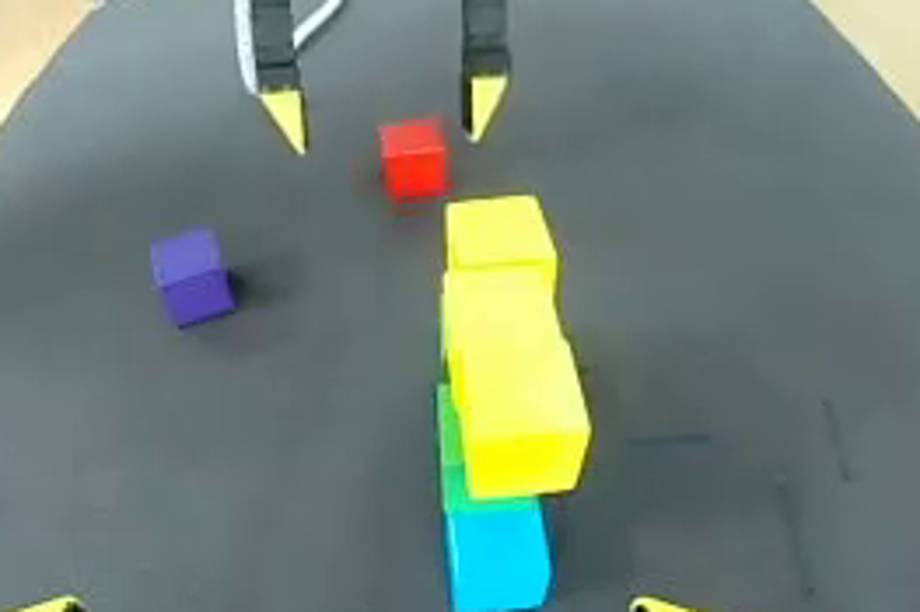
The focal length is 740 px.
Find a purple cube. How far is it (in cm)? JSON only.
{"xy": [187, 264], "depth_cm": 32.2}
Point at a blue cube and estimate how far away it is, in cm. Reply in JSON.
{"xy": [494, 536], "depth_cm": 22.2}
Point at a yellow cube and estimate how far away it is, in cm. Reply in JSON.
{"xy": [487, 229], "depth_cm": 22.8}
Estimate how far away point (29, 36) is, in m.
2.592
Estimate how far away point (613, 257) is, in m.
0.342
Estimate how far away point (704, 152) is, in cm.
39.2
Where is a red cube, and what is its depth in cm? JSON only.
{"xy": [411, 141], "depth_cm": 37.3}
